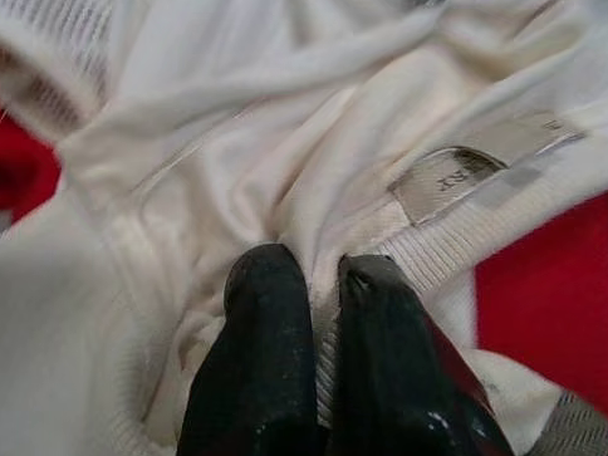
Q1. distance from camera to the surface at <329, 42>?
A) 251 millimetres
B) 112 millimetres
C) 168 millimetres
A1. B

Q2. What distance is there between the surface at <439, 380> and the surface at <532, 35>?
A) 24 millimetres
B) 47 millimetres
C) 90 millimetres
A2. C

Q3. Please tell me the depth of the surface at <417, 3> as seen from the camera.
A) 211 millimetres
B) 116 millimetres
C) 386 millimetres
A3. B

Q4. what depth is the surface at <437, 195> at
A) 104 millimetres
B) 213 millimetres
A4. A

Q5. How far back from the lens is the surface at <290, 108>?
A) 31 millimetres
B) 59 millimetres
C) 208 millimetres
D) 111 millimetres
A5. D

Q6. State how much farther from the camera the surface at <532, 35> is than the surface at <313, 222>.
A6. 22 millimetres

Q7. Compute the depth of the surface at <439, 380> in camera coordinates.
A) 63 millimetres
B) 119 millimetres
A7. A

